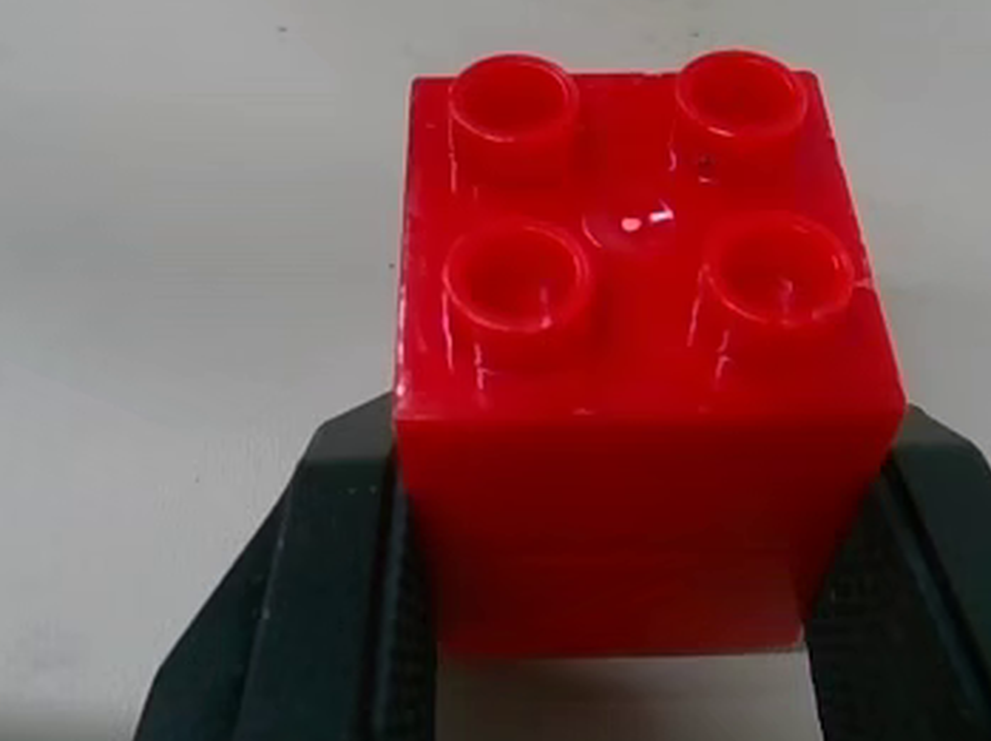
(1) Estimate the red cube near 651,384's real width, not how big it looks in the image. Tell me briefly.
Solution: 3.1 centimeters wide.
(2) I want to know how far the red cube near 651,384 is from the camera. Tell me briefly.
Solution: That's 6.8 centimeters.
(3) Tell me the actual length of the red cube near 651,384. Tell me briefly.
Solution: Around 4.4 centimeters, longest side.
